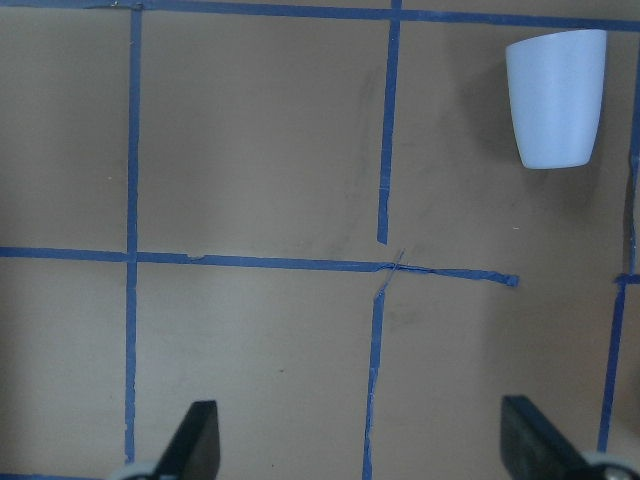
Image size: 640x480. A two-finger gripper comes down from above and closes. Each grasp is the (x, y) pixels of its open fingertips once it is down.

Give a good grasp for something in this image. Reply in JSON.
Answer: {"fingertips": [[503, 111], [604, 101]]}

